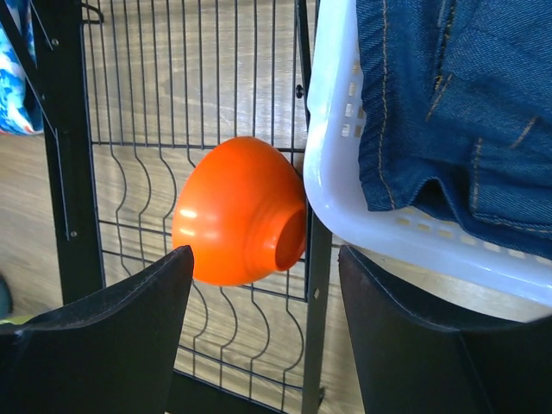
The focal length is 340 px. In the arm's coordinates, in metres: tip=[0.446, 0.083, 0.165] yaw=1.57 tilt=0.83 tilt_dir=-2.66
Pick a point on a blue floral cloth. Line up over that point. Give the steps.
Blue floral cloth: at (20, 109)
Going straight down, the gripper lands at: (352, 206)
Offset right in the picture ≈ -0.365 m
Offset up in the picture ≈ 0.096 m
Picture right, in the arm's axes = (cos(yaw), sin(yaw)) = (cos(1.57), sin(1.57)) = (0.001, 1.000)
Picture up, in the arm's axes = (-sin(yaw), cos(yaw)) = (-1.000, 0.001)
Move = offset right × picture right + offset up × picture up = -0.365 × (0.001, 1.000) + 0.096 × (-1.000, 0.001) = (-0.096, -0.365) m
Goal = tip + move = (0.446, 0.083) + (-0.096, -0.365) = (0.350, -0.282) m
Distance to move = √((-0.096)² + (-0.365)²) = 0.377 m
Lined up already (within 0.02 m)? 0.377 ≥ 0.02, so no
